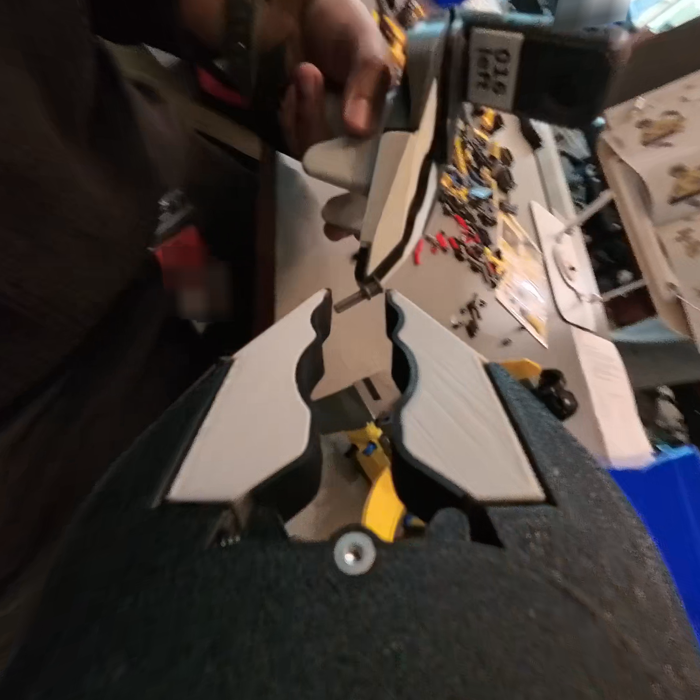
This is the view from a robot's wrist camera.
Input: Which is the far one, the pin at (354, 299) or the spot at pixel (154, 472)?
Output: The pin at (354, 299), by depth.
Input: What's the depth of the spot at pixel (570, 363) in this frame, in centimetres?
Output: 52.5 centimetres.
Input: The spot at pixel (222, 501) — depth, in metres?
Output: 0.066 metres.
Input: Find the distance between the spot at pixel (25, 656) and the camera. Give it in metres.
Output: Roughly 0.050 metres from the viewpoint.
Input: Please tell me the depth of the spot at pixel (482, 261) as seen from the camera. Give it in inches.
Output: Roughly 16.5 inches from the viewpoint.
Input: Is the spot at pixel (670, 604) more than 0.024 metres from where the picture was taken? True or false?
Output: true
